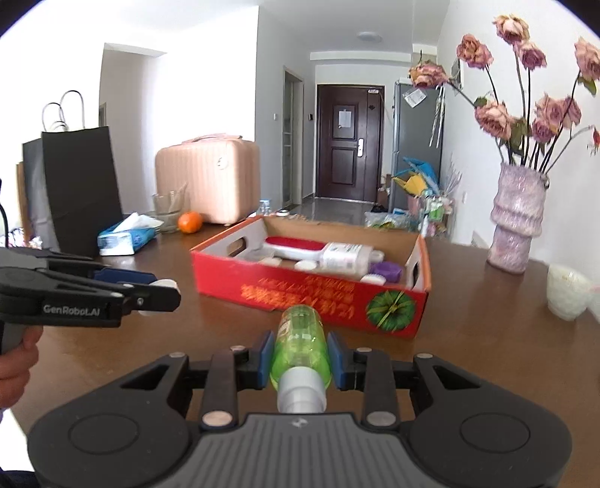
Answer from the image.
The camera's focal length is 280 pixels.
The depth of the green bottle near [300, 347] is 11.9 centimetres.
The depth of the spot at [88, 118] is 187.0 centimetres.
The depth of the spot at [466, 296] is 41.2 centimetres.
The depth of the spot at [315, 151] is 460.5 centimetres.
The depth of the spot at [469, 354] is 28.5 centimetres.
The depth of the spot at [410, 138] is 262.4 centimetres.
